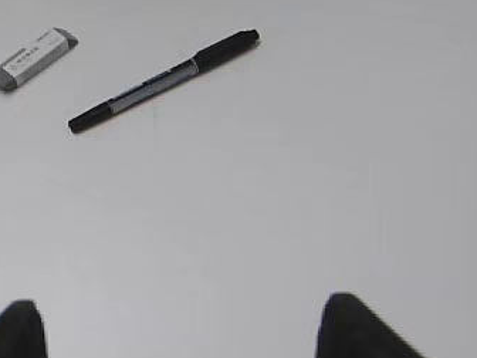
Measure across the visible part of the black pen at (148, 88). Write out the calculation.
Real size: about 13.7 cm
Edge pixels: (70, 128), (258, 34)
Size in pixels = sqrt((258 - 70)^2 + (128 - 34)^2) = 210 px
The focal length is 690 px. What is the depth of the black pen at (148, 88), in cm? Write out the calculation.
Distance = focal length * real size / size in pixels = 690 * 13.7 / 210 = 45.0 cm
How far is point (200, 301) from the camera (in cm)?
36.4
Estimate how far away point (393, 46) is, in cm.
45.4
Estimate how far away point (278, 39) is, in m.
0.461
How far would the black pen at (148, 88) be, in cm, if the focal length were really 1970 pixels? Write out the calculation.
Distance = focal length * real size / size in pixels = 1970 * 13.7 / 210 = 128.5 cm
